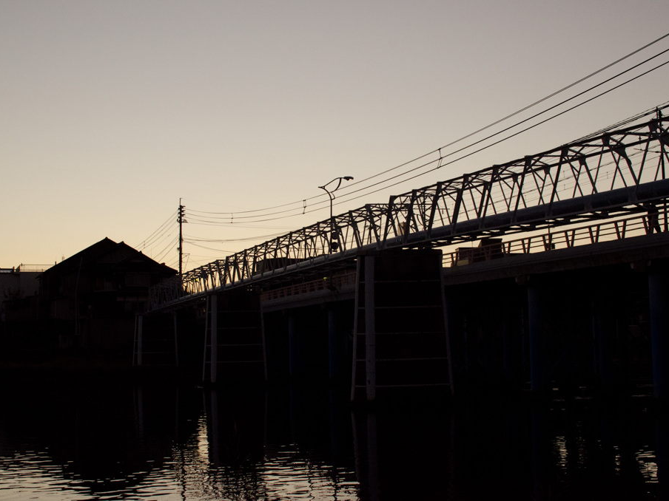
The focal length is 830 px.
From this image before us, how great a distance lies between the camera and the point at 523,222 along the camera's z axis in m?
42.0

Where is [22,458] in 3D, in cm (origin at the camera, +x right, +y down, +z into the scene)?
(-1144, 764, 3039)

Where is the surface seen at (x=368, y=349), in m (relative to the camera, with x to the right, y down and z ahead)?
(1.76, 5.21, 43.45)

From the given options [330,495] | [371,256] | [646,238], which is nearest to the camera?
[330,495]

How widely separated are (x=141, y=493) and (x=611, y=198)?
25267 millimetres

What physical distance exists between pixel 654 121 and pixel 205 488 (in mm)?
23769

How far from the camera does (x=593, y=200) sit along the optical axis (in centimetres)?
3877

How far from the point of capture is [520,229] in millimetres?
43476

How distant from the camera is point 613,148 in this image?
37340 millimetres

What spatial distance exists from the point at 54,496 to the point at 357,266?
25237 millimetres

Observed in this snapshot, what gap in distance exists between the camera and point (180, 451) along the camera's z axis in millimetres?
32239

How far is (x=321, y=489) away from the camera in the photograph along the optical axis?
23420 mm

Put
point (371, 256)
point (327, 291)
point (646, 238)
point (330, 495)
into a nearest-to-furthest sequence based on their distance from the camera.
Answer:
point (330, 495)
point (646, 238)
point (371, 256)
point (327, 291)

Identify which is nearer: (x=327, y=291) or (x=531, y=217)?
(x=531, y=217)

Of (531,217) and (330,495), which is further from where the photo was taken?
(531,217)

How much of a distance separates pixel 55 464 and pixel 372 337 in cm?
1910

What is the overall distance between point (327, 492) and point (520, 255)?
2586 cm

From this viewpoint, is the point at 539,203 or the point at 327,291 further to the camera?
the point at 327,291

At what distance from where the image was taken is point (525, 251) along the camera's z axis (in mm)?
47704

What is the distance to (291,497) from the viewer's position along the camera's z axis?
73.1 feet

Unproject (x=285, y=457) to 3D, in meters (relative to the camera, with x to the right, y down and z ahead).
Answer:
(-1.79, 7.53, 30.13)

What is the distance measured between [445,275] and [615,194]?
1618cm

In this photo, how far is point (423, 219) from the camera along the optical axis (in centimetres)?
4826
